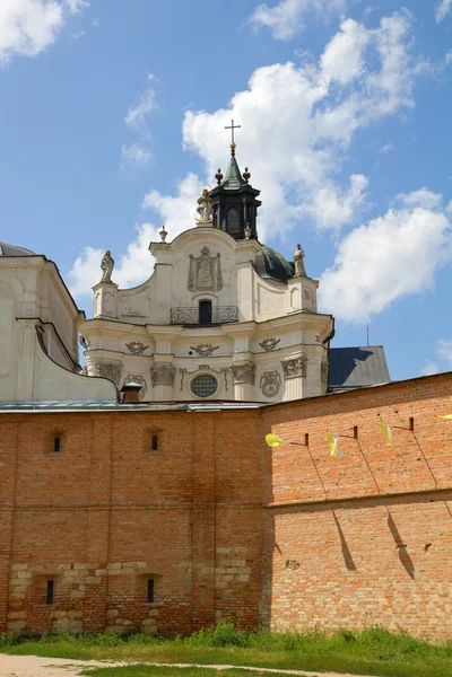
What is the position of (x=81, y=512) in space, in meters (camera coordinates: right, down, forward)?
(-3.56, 4.32, 24.12)

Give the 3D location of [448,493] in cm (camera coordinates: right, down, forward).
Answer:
(463, 324, 2033)

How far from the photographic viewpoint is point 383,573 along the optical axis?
2095cm

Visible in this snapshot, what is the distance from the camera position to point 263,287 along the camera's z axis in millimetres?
47781

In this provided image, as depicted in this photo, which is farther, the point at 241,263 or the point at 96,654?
the point at 241,263

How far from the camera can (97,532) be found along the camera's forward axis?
23.9m

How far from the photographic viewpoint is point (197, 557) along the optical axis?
23516 mm

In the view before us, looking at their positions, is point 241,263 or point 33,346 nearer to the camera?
point 33,346

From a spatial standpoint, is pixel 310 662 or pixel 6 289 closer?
pixel 310 662

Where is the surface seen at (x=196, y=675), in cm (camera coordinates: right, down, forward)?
(-53, 594, 1717)

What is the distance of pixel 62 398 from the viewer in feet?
104

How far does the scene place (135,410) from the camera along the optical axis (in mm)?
24766

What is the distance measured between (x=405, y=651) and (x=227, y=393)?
27.4 metres

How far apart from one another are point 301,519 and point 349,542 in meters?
1.49

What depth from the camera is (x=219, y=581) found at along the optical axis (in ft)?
76.5

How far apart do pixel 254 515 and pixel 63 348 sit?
16218 mm

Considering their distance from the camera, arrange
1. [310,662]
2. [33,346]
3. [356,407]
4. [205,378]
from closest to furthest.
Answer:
[310,662]
[356,407]
[33,346]
[205,378]

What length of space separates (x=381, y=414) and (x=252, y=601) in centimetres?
549

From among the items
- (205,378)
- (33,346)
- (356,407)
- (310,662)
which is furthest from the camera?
(205,378)

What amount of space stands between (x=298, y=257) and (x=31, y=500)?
25943 millimetres

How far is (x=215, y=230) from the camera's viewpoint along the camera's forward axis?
49.2 meters

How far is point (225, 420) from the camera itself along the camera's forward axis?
2450 centimetres

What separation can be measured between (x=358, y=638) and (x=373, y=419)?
4.76 metres
